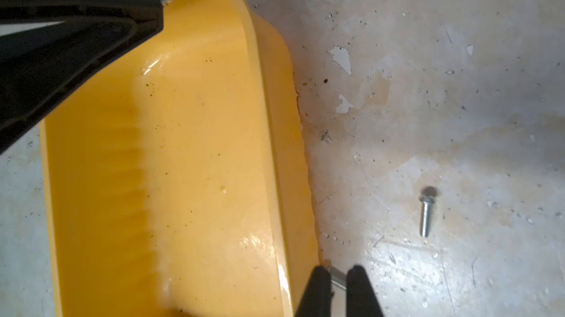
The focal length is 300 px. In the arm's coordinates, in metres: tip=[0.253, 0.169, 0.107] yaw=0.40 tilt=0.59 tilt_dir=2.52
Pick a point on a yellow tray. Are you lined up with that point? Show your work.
Yellow tray: at (183, 230)
Where the gripper would land: (375, 206)
Error right in the picture ~ -0.148 m
Error up in the picture ~ -0.031 m
Picture right, in the arm's axes = (cos(yaw), sin(yaw)) = (cos(0.40), sin(0.40)) = (0.921, 0.389)
Picture up, in the arm's axes = (-sin(yaw), cos(yaw)) = (-0.389, 0.921)
Move = error right * picture right + error up * picture up = -0.148 * (0.921, 0.389) + (-0.031) * (-0.389, 0.921) = (-0.124, -0.086) m
Goal = tip + move = (0.253, 0.169) + (-0.124, -0.086) = (0.129, 0.083) m
Length of the move = sqrt((-0.124)**2 + (-0.086)**2) = 0.151 m
Lined up (within 0.02 m)? 0.151 >= 0.02, so no
